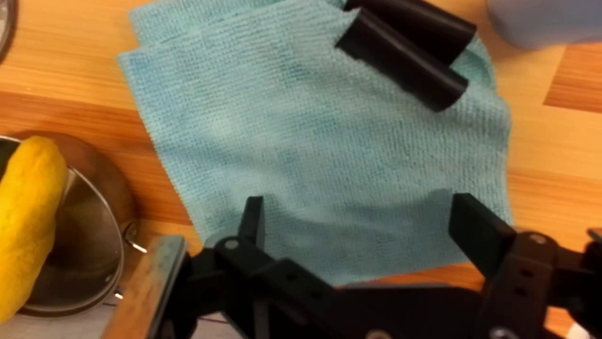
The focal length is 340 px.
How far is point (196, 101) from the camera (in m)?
0.159
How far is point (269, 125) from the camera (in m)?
0.161
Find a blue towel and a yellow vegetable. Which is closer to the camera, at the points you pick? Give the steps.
Blue towel: at (279, 121), depth ~ 15.9 cm
Yellow vegetable: at (34, 179), depth ~ 13.4 cm
Compare the depths: 13.4 < 15.9
Closer: yellow vegetable
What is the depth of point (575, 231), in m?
0.178
